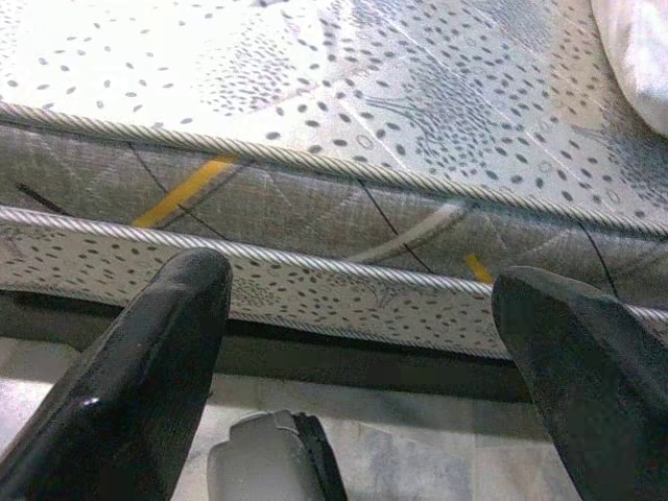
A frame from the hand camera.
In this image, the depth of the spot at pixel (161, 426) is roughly 0.065 meters.
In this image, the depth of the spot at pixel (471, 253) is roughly 0.282 meters.
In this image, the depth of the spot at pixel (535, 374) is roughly 0.085 meters.
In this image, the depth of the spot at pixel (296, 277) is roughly 0.311 meters.
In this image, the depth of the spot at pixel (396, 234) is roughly 0.272 meters.
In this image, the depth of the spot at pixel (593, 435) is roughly 0.067 meters.
